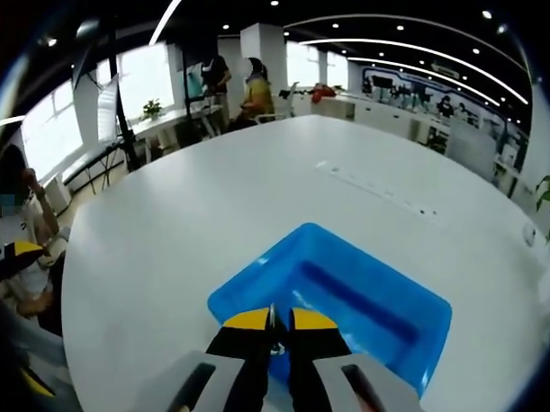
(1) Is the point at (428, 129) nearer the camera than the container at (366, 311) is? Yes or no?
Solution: No
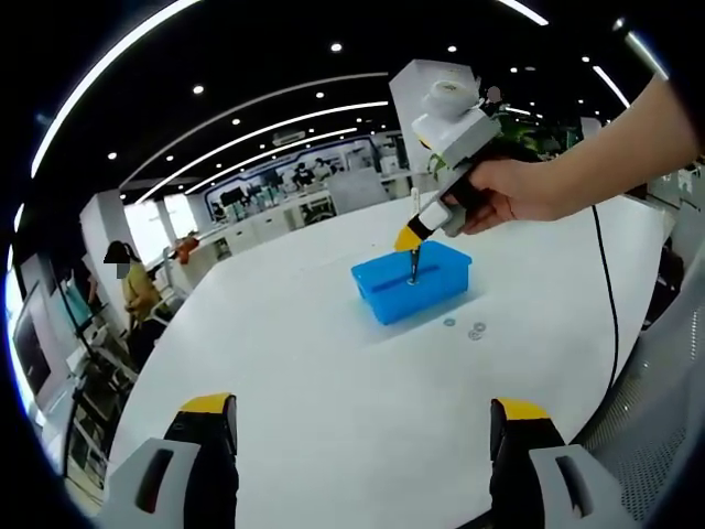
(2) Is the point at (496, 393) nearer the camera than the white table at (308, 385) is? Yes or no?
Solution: Yes
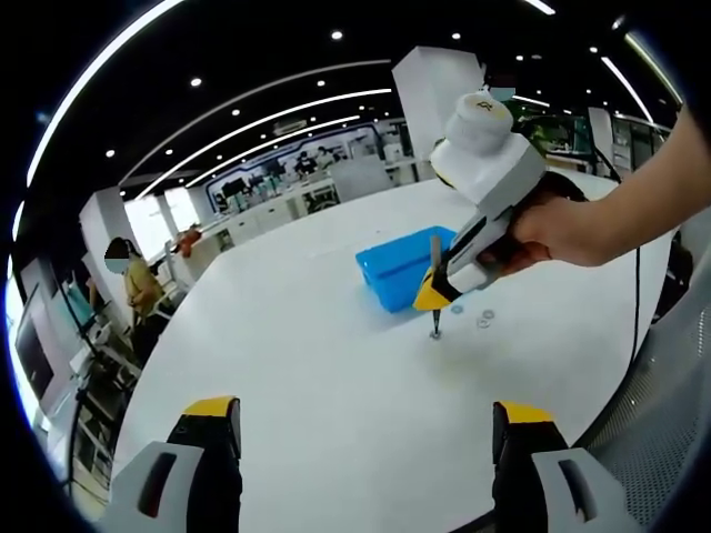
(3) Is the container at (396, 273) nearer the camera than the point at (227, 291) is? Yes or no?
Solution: Yes
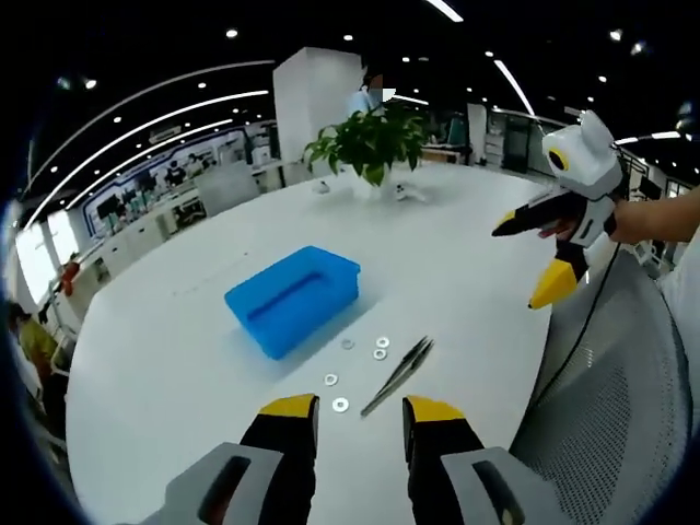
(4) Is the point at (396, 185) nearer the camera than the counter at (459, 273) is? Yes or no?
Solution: No
